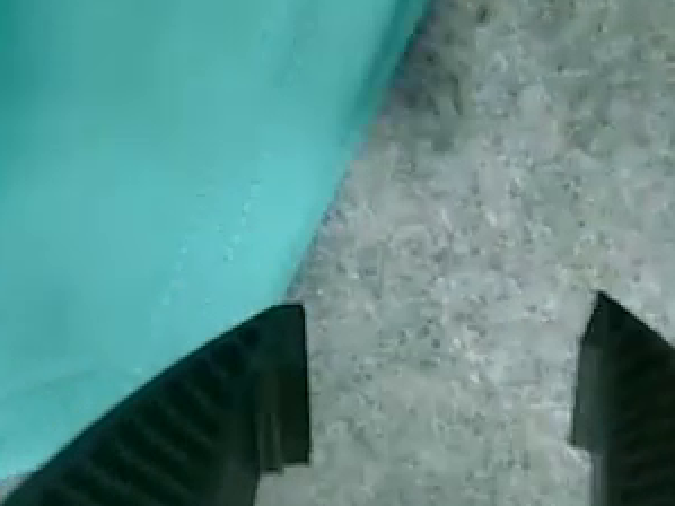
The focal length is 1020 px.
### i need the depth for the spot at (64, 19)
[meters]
About 0.146 meters

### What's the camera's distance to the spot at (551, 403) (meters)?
About 0.177 meters

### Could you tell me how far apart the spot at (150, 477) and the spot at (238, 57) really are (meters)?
About 0.069 meters

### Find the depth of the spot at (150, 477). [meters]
About 0.102 meters

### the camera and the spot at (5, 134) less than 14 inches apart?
Yep

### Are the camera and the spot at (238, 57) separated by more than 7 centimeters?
Yep

